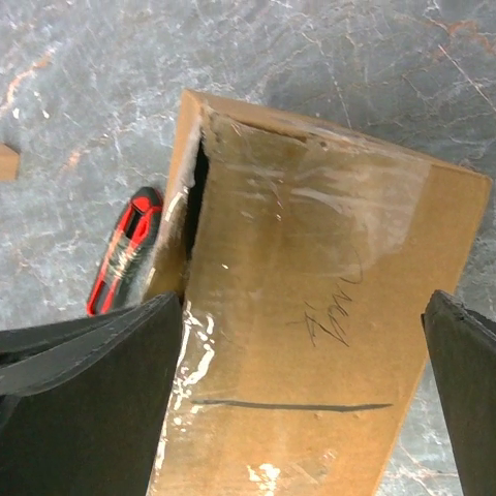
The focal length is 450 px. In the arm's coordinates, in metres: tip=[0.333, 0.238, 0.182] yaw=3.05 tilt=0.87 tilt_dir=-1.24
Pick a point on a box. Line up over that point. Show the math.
Box: at (320, 222)
Where the gripper would land: (324, 290)
Gap right in the picture ≈ 0.001 m
Gap up in the picture ≈ 0.025 m
Picture right, in the arm's axes = (cos(yaw), sin(yaw)) = (cos(3.05), sin(3.05)) = (-0.996, 0.091)
Picture up, in the arm's axes = (-sin(yaw), cos(yaw)) = (-0.091, -0.996)
Move = gap right × picture right + gap up × picture up = 0.001 × (-0.996, 0.091) + 0.025 × (-0.091, -0.996) = (-0.003, -0.025) m
New position = tip + move = (0.333, 0.238) + (-0.003, -0.025) = (0.330, 0.213) m
Length of the move = √((-0.003)² + (-0.025)²) = 0.025 m
Lined up before moving (within 0.02 m)? 0.025 ≥ 0.02, so no
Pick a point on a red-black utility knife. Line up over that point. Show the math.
Red-black utility knife: at (134, 231)
Where the gripper would land: (324, 290)
Gap right in the picture ≈ -0.248 m
Gap up in the picture ≈ 0.002 m
Picture right, in the arm's axes = (cos(yaw), sin(yaw)) = (cos(3.05), sin(3.05)) = (-0.996, 0.091)
Picture up, in the arm's axes = (-sin(yaw), cos(yaw)) = (-0.091, -0.996)
Move = gap right × picture right + gap up × picture up = -0.248 × (-0.996, 0.091) + 0.002 × (-0.091, -0.996) = (0.247, -0.025) m
New position = tip + move = (0.333, 0.238) + (0.247, -0.025) = (0.580, 0.213) m
Length of the move = √(0.247² + (-0.025)²) = 0.248 m
Lined up before moving (within 0.02 m)? 0.248 ≥ 0.02, so no
